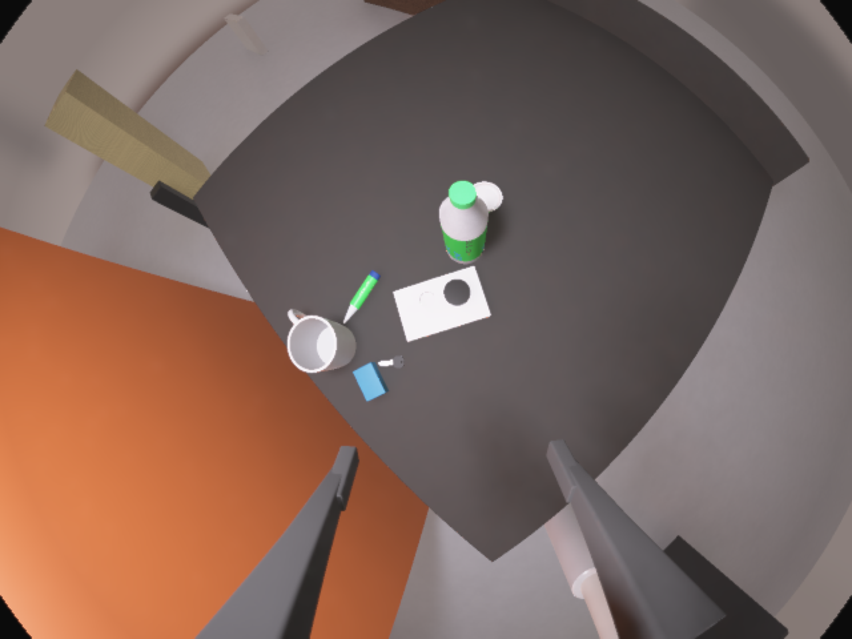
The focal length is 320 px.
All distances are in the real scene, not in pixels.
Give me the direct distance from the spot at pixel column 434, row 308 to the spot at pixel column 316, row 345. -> 208 millimetres
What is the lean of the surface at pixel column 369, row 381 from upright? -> 89°
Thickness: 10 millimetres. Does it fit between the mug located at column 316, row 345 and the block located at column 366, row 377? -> yes
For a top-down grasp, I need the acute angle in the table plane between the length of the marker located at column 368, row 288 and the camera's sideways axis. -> 56°
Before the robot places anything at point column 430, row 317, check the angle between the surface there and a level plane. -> 0°
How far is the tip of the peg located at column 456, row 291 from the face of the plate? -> 11 millimetres
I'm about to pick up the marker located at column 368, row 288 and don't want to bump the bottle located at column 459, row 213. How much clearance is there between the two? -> 114 millimetres
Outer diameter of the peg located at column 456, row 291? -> 41 millimetres
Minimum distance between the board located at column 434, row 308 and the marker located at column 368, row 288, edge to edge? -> 33 millimetres
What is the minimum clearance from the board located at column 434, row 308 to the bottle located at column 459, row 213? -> 8 millimetres
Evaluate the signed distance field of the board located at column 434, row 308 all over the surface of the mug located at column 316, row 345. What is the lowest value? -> 83 millimetres
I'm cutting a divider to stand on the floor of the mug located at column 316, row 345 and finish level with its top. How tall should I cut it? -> 83 millimetres
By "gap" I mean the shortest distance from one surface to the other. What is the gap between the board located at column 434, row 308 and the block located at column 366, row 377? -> 64 millimetres
